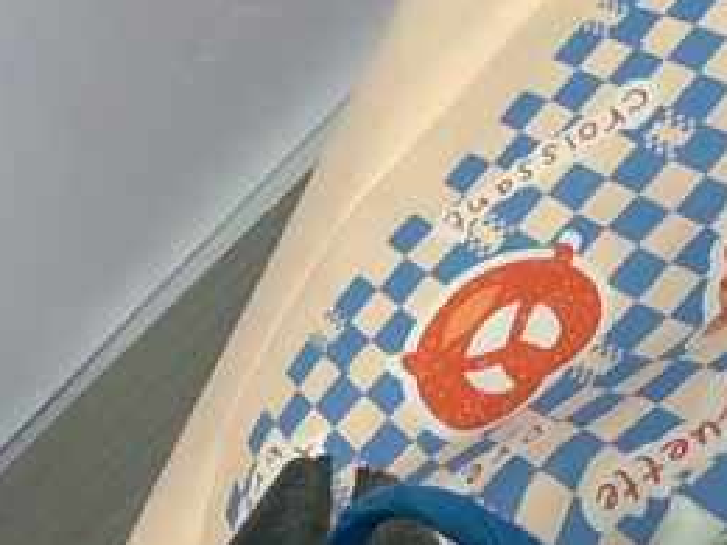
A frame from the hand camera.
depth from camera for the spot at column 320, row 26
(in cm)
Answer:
about 55 centimetres
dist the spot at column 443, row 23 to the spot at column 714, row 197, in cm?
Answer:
about 12 centimetres
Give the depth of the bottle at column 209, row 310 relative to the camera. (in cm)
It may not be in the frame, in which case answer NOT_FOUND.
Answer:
NOT_FOUND
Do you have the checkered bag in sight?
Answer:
yes
